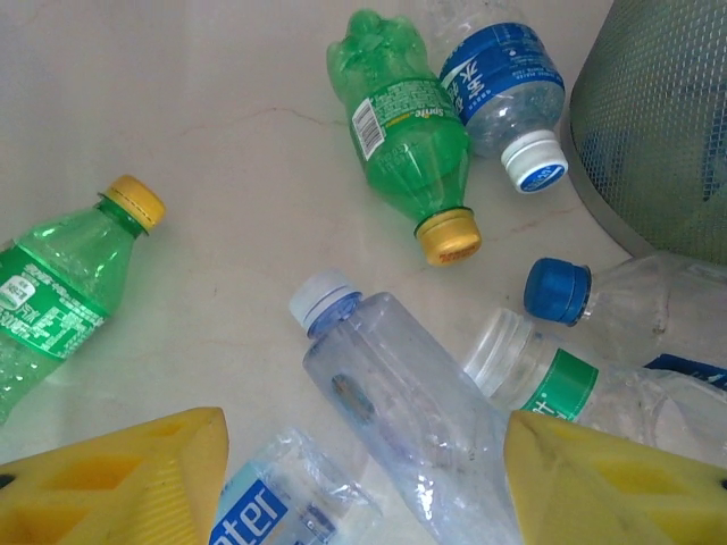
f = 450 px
Q: Can you tell if the point at (108, 257) is more than 50 centimetres away from the camera?
A: no
Q: Give me the depth of the point at (552, 438). I need it in cm. Answer in a sentence.
A: I'd say 7.7 centimetres.
Q: The point at (30, 43) is it farther from camera than the point at (273, 212)?
A: yes
Q: Checking: how far is the point at (365, 301) from my camera right now in cm? Answer in a sentence.
A: The point at (365, 301) sits about 20.2 centimetres away.
